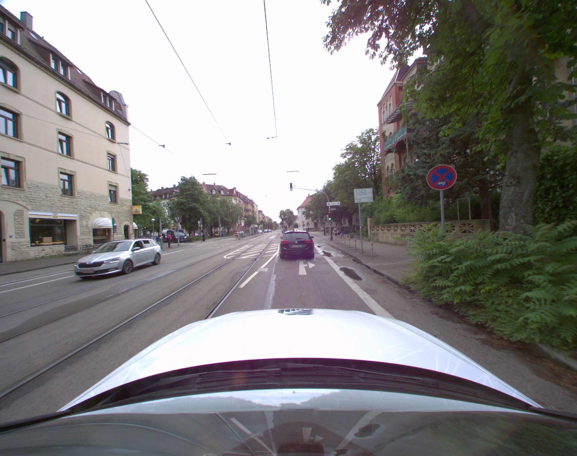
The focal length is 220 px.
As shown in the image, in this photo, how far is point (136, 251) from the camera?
976 centimetres

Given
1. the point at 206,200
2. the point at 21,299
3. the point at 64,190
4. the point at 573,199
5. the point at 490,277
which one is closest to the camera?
the point at 490,277

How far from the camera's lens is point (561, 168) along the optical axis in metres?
5.22

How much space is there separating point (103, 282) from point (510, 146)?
11.4 m

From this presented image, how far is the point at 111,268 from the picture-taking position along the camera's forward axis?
8.68m

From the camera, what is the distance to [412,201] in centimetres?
974

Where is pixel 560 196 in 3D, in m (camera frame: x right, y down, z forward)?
(6.59, -0.75, 5.30)

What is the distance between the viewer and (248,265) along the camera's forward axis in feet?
30.9

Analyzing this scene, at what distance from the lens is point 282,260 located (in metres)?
10.5

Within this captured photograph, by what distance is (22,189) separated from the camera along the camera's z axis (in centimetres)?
1561

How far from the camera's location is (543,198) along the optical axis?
18.9 feet

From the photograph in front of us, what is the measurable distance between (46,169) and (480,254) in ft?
88.6

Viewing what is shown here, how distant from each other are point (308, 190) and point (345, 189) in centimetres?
907

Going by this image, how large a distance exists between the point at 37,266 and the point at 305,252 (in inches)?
628

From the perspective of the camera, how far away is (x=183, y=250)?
852 inches

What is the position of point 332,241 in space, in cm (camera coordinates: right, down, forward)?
(418, 155, 2271)

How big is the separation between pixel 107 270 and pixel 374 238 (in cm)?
1691

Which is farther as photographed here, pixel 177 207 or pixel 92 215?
pixel 177 207

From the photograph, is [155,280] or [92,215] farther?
[92,215]

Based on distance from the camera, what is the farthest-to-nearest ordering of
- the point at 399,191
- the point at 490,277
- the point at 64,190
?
the point at 64,190, the point at 399,191, the point at 490,277

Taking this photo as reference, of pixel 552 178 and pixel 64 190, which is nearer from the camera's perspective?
pixel 552 178

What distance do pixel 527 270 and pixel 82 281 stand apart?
12.4m

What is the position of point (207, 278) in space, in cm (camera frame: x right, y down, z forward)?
(-276, 167, 704)
